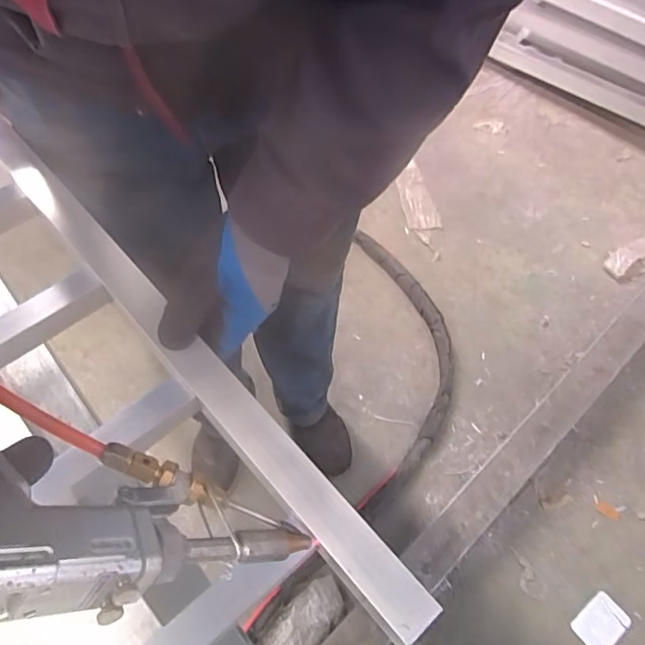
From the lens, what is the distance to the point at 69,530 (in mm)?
214

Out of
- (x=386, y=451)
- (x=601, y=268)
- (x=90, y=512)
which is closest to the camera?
(x=90, y=512)

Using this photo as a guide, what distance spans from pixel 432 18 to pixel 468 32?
43 mm

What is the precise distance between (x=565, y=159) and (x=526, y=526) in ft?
3.925

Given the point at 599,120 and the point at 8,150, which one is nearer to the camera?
the point at 8,150

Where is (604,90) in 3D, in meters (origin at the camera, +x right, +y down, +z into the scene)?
(0.985, -0.808, 1.868)

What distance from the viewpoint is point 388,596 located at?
12.08 inches

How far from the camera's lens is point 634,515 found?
1113 mm

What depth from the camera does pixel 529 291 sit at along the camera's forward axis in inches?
56.12

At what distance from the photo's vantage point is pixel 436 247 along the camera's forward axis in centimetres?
147.6

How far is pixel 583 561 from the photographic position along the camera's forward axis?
105.8 centimetres

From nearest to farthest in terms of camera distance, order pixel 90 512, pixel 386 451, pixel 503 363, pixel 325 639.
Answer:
pixel 90 512 < pixel 325 639 < pixel 386 451 < pixel 503 363

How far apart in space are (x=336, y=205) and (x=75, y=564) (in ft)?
0.864

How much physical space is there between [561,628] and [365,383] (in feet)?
2.060

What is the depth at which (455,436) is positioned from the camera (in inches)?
46.49

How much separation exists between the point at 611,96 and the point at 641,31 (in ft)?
0.888

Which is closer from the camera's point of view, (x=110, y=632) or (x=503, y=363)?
(x=110, y=632)

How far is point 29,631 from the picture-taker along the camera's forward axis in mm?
321

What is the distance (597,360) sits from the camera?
122.8 cm

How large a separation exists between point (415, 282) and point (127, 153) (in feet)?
3.174

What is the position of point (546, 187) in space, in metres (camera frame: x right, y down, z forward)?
(0.695, -0.415, 1.644)

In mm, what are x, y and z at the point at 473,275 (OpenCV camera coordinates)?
(417, -129, 1454)
